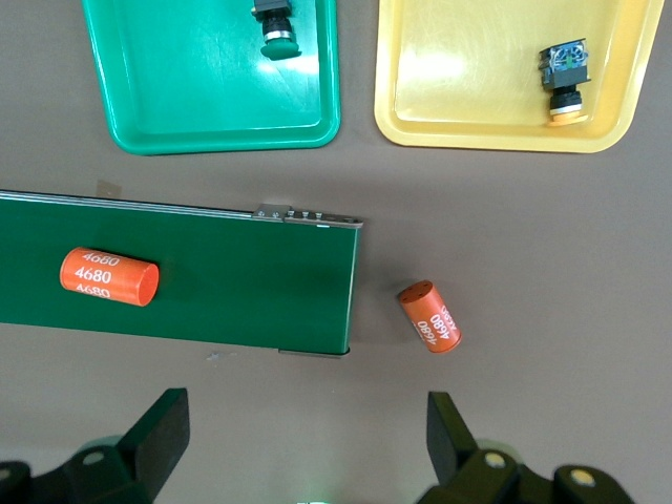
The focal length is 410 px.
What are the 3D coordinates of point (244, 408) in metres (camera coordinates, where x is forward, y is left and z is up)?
(0.583, 0.136, -0.224)

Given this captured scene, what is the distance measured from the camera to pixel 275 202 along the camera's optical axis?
1.586 feet

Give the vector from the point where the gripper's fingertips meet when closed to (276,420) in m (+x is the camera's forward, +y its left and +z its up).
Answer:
(0.424, 0.079, -0.182)

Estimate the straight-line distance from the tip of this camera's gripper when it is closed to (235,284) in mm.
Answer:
299

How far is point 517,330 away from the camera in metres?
0.526

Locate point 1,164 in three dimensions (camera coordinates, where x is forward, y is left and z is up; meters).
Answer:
(0.481, 0.403, 0.107)

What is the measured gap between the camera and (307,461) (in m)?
0.610

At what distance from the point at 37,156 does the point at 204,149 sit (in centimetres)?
21.2

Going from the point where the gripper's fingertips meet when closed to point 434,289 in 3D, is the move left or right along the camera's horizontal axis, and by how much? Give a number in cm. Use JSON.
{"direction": "right", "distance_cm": 12.4}

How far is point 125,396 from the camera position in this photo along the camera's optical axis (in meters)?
0.584

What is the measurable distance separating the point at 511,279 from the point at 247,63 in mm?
399

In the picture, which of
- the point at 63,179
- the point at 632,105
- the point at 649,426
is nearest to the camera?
the point at 632,105

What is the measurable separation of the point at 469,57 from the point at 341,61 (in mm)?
135

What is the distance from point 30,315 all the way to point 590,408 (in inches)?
28.64

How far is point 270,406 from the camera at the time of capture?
0.580 m

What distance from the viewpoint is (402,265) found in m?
0.504

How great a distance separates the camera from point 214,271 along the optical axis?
0.440 m

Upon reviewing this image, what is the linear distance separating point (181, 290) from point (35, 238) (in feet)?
0.543

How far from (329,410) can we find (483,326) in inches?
9.64

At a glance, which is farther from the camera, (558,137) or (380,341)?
(380,341)

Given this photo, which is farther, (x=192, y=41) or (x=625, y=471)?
(x=625, y=471)

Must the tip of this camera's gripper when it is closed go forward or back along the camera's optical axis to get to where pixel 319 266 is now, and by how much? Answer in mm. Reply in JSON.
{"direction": "forward", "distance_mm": 272}

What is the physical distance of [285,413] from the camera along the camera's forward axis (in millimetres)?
583

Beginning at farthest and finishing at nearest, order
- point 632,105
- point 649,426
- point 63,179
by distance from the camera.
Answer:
point 649,426 > point 63,179 > point 632,105

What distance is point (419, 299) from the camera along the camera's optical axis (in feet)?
1.557

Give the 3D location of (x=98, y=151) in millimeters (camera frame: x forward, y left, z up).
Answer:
(473, 282, 120)
